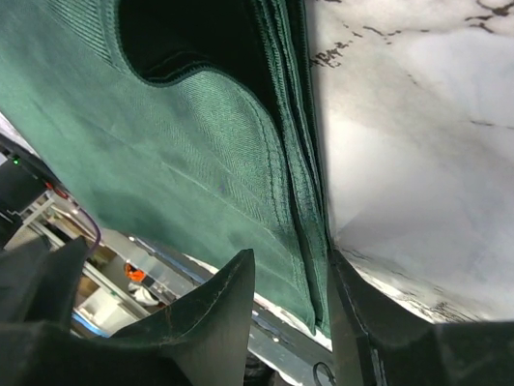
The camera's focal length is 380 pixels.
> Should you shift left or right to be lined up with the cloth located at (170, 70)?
Left
